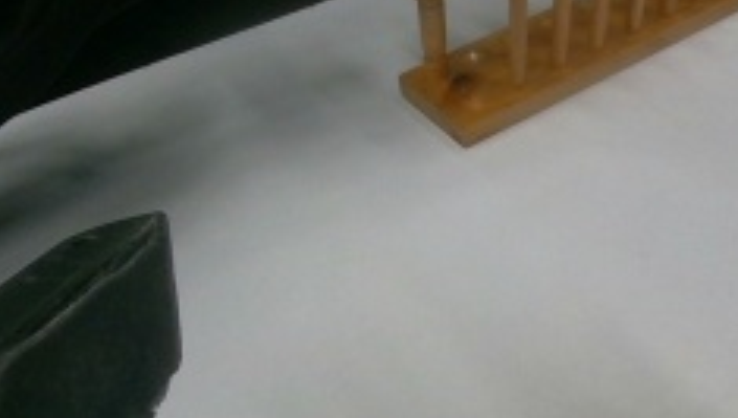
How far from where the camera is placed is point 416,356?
279 mm

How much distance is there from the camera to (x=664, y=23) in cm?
40.2

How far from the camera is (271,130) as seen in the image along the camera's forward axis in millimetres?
408

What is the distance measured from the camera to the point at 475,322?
0.941ft

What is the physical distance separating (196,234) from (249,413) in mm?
111

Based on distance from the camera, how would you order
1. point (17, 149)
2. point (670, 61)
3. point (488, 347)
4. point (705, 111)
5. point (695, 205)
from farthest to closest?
1. point (17, 149)
2. point (670, 61)
3. point (705, 111)
4. point (695, 205)
5. point (488, 347)

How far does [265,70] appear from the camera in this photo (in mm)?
458

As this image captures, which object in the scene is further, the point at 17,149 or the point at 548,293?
the point at 17,149

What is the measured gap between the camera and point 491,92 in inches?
14.84

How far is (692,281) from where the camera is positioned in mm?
283

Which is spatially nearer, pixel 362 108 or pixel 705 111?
pixel 705 111

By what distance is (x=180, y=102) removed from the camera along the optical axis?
44.5 centimetres

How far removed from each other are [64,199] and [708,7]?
39.8cm

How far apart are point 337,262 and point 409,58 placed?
0.176m

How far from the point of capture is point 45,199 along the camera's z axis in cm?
39.2

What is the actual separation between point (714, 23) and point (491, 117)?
7.08 inches

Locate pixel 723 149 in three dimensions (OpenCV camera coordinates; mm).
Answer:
(185, -31, 337)

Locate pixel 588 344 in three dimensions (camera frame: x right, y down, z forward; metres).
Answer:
(0.089, 0.055, 0.269)

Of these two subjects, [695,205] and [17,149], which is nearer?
[695,205]

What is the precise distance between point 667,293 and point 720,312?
0.022m

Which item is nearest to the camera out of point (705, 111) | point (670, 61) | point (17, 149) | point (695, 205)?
point (695, 205)

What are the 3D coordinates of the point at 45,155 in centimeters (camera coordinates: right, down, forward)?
(-18.9, -3.2, 42.2)

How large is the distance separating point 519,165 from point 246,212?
0.471 ft
